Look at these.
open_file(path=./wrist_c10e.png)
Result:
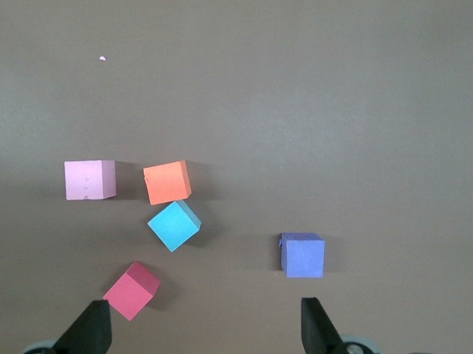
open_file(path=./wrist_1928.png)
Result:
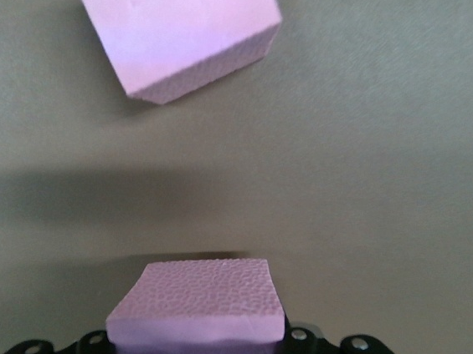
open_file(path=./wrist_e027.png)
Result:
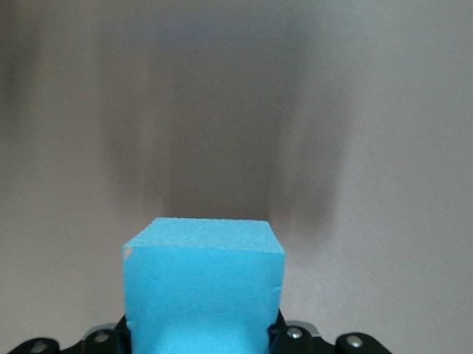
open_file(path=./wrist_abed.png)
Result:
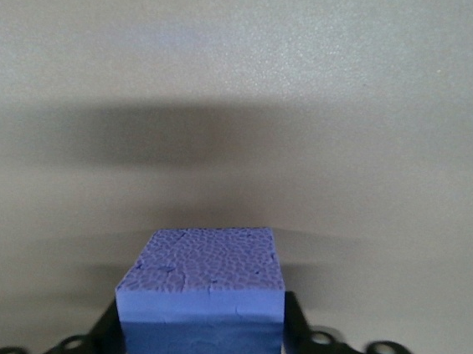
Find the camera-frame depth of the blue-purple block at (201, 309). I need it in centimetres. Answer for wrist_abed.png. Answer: 11.2 cm
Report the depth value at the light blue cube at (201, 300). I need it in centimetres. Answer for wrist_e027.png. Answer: 11.3 cm
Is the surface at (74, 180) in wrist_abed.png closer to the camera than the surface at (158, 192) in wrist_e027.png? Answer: yes
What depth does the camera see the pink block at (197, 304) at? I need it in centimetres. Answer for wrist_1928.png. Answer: 11.6 cm
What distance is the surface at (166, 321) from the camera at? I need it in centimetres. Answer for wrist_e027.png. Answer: 11.3 cm
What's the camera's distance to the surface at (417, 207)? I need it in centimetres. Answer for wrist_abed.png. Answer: 16.1 cm
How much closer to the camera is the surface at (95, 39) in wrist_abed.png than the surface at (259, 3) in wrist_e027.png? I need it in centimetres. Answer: 3.7 cm
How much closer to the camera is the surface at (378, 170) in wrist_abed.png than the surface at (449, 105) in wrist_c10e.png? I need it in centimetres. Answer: 39.9 cm
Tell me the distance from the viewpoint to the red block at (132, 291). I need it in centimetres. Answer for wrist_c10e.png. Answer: 51.6 cm
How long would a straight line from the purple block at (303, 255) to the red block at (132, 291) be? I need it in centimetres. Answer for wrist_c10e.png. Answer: 28.3 cm
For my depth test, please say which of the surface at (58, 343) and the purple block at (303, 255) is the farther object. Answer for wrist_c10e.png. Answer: the purple block at (303, 255)
